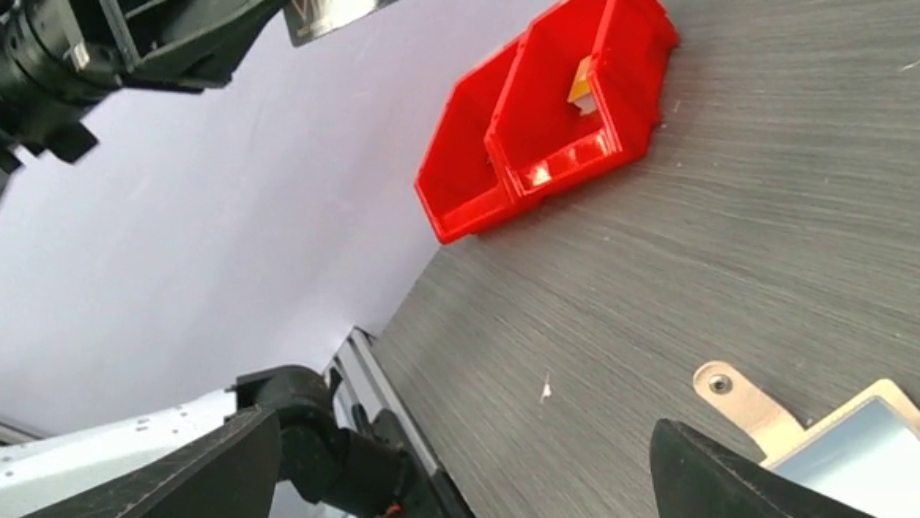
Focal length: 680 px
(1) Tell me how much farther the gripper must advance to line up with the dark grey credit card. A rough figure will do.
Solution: Approximately 9 inches.
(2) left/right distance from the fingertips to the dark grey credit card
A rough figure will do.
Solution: Roughly 3 inches left for the dark grey credit card.
